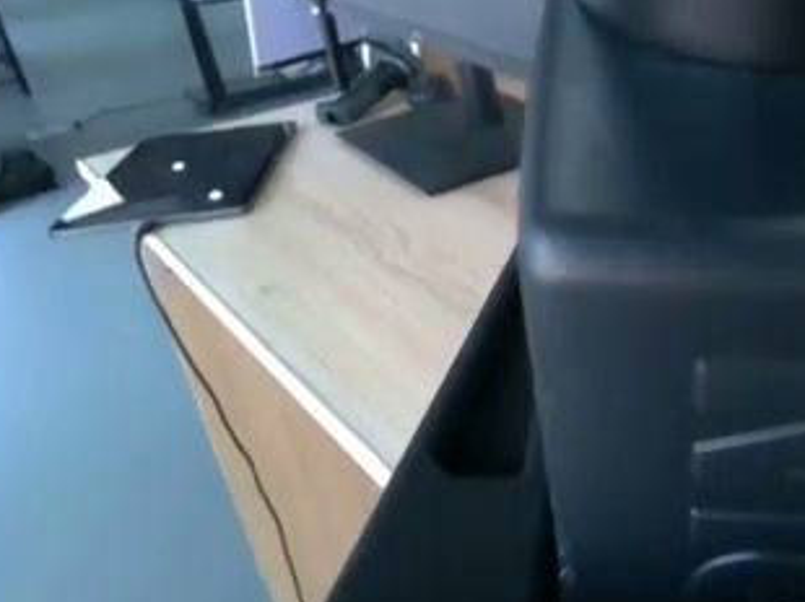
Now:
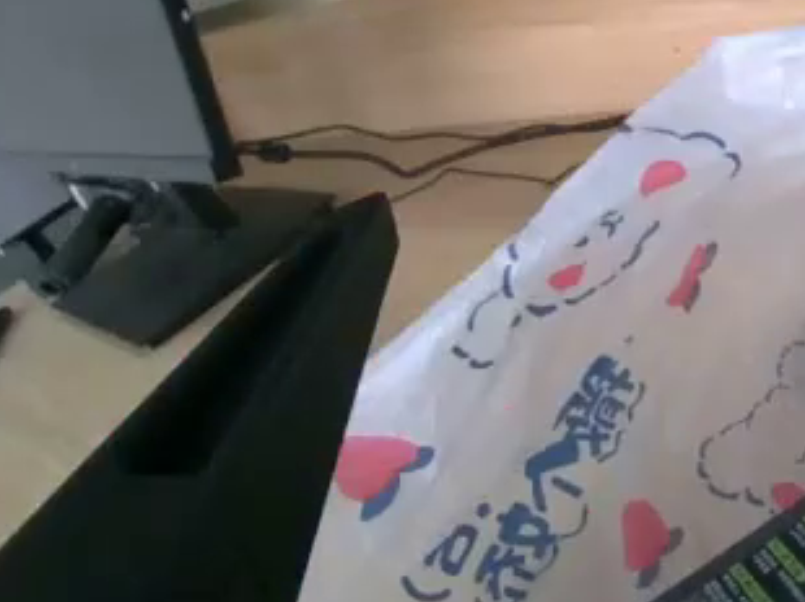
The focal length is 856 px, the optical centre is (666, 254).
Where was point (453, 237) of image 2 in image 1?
hidden
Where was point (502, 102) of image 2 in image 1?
hidden
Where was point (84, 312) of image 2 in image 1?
[371, 149]
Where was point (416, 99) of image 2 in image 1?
hidden
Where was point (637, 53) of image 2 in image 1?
out of view
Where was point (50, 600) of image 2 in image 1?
on the gripper
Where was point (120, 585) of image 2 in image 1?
on the gripper
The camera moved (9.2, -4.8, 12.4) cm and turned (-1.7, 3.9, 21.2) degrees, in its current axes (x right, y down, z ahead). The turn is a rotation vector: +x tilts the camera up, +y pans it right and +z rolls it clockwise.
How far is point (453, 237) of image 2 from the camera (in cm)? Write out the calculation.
In image 1: hidden, so can't triangulate
Estimated depth ~ 51.5 cm
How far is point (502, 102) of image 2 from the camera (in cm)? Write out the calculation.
In image 1: hidden, so can't triangulate
Estimated depth ~ 62.4 cm
